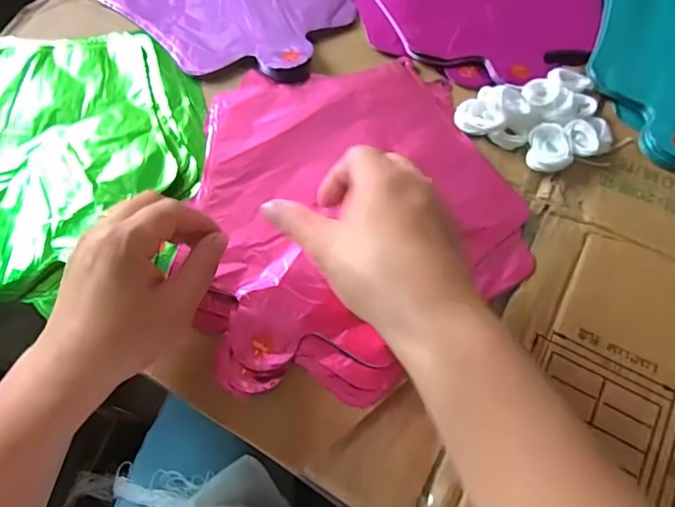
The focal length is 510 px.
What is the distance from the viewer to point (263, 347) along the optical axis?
0.329m

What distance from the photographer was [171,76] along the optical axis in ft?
1.356

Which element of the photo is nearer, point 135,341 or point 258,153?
point 135,341

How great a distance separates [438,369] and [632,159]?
10.98 inches

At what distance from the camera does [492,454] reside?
0.226 metres

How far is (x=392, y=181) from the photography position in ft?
0.865

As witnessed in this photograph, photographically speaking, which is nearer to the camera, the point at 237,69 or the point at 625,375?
the point at 625,375

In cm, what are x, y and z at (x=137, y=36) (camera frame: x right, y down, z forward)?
(-17.9, -19.3, 42.2)

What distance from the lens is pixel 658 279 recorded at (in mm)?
380

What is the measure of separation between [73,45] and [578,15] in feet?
1.451

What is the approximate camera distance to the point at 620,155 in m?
0.417

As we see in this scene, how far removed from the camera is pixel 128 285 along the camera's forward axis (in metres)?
0.251

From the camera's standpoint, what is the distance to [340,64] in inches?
17.12

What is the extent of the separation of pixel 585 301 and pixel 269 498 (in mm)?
332

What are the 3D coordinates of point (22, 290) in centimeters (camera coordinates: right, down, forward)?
(-22.7, 2.7, 33.5)

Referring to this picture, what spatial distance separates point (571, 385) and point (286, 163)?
238mm

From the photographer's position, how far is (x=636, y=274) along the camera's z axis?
380mm

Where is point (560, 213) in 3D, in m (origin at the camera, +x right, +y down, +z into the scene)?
(0.153, -0.029, 0.392)

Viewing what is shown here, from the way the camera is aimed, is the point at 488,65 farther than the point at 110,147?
Yes

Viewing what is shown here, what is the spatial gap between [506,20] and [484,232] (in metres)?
0.207

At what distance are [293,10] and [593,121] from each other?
0.851ft

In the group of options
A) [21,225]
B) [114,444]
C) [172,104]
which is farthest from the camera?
[114,444]

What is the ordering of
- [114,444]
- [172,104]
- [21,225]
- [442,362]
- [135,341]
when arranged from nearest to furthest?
[442,362], [135,341], [21,225], [172,104], [114,444]
